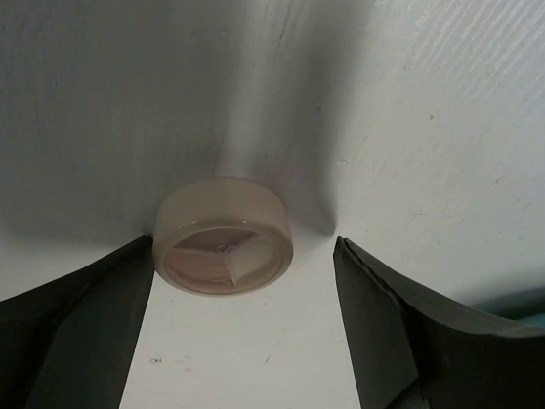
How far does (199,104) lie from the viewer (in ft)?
0.34

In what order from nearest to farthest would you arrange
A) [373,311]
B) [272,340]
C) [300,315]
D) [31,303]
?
[31,303] → [373,311] → [300,315] → [272,340]

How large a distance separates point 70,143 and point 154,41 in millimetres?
42

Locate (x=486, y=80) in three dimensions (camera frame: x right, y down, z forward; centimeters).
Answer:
(6.1, -3.5, 11.0)

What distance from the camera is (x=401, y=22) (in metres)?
0.09

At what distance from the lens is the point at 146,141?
11.2 centimetres

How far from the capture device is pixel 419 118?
0.12m

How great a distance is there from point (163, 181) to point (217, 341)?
13.1 centimetres

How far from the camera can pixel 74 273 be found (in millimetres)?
100

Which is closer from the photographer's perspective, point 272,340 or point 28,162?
point 28,162

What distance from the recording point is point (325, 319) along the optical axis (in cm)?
21.6

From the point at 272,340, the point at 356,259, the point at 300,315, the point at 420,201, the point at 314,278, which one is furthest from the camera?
the point at 272,340

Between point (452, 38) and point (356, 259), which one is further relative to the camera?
point (356, 259)

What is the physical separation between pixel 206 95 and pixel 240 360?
196 mm

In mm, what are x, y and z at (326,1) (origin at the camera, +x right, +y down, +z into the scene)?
(13, -47, 89)

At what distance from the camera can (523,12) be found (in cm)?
9.6

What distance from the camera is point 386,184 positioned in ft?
0.45

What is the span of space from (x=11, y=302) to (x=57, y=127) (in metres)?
0.05

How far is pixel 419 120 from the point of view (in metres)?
0.12

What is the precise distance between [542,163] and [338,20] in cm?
9.8

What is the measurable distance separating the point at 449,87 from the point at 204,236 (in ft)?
0.29

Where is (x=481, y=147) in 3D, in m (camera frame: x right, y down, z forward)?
(0.070, -0.019, 0.130)

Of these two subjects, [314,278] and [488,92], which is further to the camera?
[314,278]
